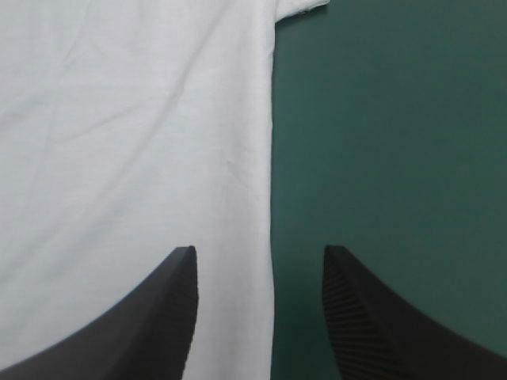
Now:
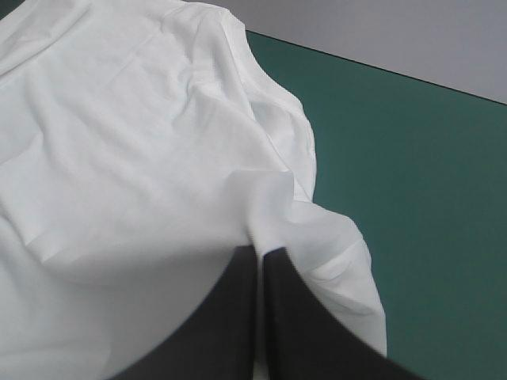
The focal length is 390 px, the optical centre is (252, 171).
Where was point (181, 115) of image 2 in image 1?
out of view
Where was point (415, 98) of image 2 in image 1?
out of view
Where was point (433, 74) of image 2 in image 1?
out of view
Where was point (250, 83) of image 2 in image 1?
out of view
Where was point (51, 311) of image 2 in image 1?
out of view
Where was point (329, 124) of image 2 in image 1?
out of view
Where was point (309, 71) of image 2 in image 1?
out of view
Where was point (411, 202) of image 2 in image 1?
out of view
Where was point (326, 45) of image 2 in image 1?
out of view
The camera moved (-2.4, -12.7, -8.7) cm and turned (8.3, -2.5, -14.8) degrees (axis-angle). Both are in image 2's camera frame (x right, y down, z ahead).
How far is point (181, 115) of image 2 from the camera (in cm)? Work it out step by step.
Same point in image 1: out of view, so can't triangulate
Estimated depth ≈ 41.4 cm
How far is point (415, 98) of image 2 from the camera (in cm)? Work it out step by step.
Same point in image 1: out of view, so can't triangulate
Estimated depth ≈ 43.2 cm
